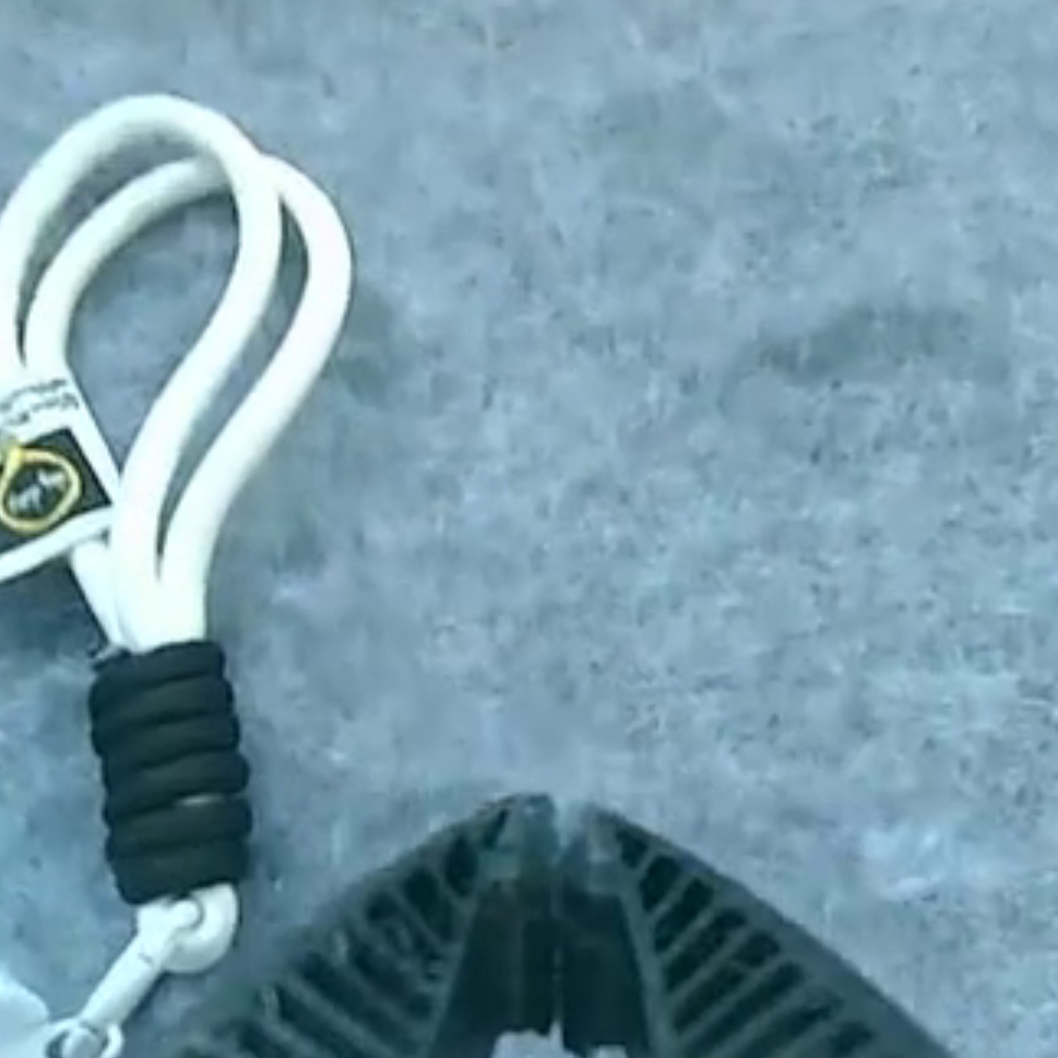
Input: what length is the black grip
In cm, please. Round it.
Output: About 3 cm
Input: What distance separates the black grip from the camera? In cm, please. Round it.
Output: About 18 cm
